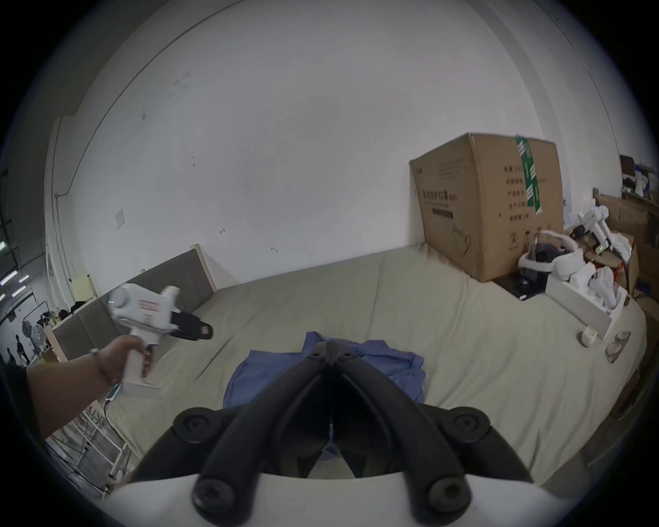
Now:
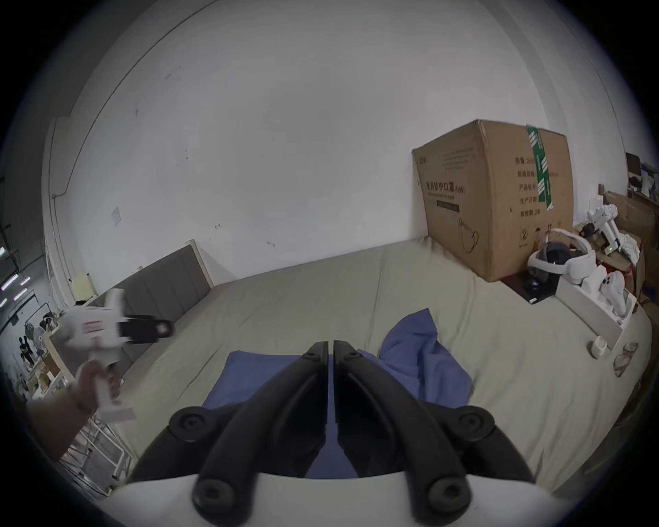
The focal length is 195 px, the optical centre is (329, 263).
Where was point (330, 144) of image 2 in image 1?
[332, 155]
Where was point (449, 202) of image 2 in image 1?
[443, 209]
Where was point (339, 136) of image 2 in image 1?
[340, 147]
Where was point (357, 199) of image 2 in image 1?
[356, 207]
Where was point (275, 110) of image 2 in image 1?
[279, 121]
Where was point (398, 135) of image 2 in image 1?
[396, 146]
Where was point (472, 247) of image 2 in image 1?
[465, 251]
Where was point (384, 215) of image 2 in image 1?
[383, 223]
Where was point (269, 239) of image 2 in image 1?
[272, 246]
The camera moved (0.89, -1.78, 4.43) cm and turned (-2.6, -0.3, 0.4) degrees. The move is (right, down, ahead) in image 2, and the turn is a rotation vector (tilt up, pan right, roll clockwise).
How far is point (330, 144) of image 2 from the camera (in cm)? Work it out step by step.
In image 1: (332, 155)
Lens distortion: too large to triangulate
Depth ≈ 92.0 cm
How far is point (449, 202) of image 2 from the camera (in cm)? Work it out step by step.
In image 1: (443, 209)
Lens distortion: too large to triangulate
Depth ≈ 67.7 cm
